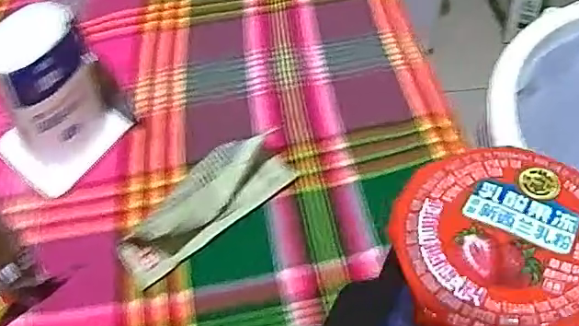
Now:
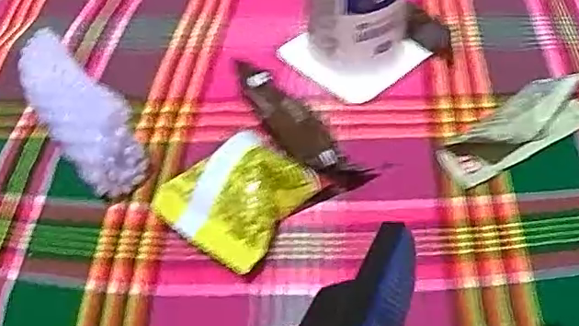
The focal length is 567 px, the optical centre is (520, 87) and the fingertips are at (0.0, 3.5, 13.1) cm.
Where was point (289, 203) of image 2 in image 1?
out of view
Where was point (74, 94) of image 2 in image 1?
out of view
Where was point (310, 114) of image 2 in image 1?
[3, 221]
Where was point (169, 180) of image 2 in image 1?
out of view
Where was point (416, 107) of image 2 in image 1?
[108, 193]
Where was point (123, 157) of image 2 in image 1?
out of view
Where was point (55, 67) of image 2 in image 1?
out of view
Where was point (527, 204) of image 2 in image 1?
[205, 301]
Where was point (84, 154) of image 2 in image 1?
out of view
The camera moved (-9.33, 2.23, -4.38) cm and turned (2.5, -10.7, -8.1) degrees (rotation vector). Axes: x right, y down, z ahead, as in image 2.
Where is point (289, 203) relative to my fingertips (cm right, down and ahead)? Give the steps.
Same point in image 1: out of view, so can't triangulate
Estimated depth ≈ 19.6 cm
Right of the camera ≈ -8.6 cm
Down from the camera ≈ 4.3 cm
From the fingertips = (right, down, depth) - fingertips = (-8.6, 4.3, 19.6) - (0.0, 3.5, 13.1) = (-8.6, 0.8, 6.5) cm
Between the fingers? no
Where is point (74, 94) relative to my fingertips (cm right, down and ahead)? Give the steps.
Same point in image 1: out of view, so can't triangulate
Estimated depth ≈ 18.5 cm
Right of the camera ≈ -18.8 cm
Down from the camera ≈ 0.3 cm
From the fingertips = (right, down, depth) - fingertips = (-18.8, 0.3, 18.5) - (0.0, 3.5, 13.1) = (-18.8, -3.2, 5.4) cm
Between the fingers? no
